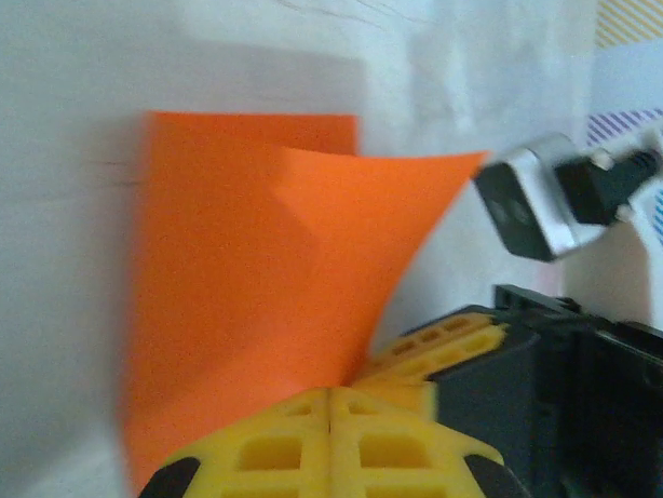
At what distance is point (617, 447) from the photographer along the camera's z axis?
0.416 ft

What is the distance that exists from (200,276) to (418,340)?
0.10 meters

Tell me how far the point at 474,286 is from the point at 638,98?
1.624 feet

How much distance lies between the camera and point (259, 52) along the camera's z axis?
0.379 ft

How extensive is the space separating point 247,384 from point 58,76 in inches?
3.48

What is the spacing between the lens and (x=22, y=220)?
0.08 metres

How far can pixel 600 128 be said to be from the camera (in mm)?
595

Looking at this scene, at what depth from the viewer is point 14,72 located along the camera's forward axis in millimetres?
73

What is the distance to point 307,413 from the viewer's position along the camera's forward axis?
0.08 meters

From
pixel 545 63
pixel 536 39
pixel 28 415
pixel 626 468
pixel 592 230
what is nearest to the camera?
pixel 28 415

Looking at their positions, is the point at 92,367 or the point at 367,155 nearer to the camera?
the point at 92,367

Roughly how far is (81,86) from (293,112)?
60 mm

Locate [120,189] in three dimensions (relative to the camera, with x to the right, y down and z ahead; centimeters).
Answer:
(-4.5, -1.3, 8.9)

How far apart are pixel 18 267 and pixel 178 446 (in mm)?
59

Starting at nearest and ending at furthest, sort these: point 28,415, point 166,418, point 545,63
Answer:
point 28,415 → point 166,418 → point 545,63

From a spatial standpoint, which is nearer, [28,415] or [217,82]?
[28,415]

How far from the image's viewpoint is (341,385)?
0.16 metres

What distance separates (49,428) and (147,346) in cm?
2.4

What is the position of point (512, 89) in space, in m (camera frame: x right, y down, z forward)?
(0.123, -0.109, 0.289)

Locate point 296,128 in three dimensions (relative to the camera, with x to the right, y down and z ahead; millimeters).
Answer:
(-11, -37, 129)

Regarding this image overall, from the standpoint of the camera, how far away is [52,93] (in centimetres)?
7.8

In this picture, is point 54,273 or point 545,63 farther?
point 545,63

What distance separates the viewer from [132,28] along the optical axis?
3.48 inches
